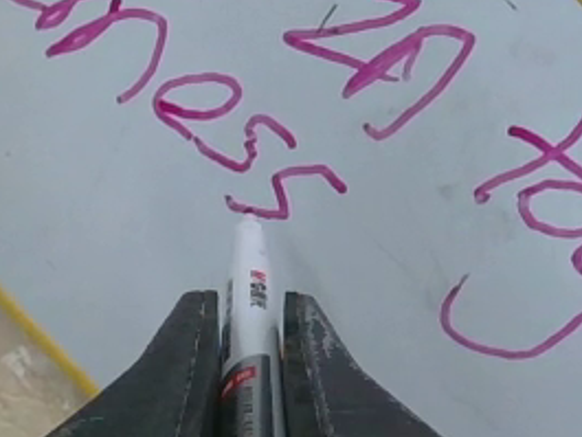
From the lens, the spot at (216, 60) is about 246 mm away.
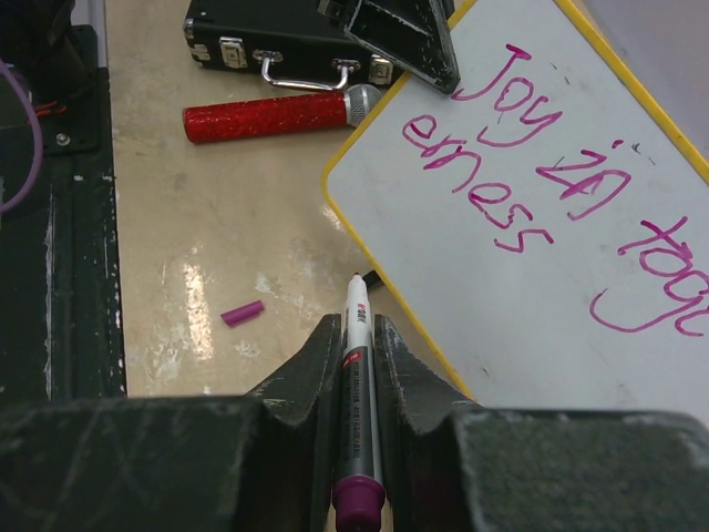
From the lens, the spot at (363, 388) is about 110 mm away.
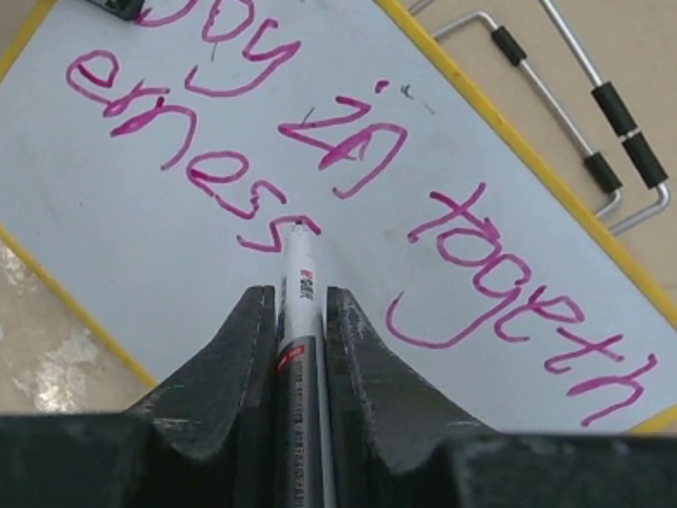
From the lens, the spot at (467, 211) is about 266 mm away.
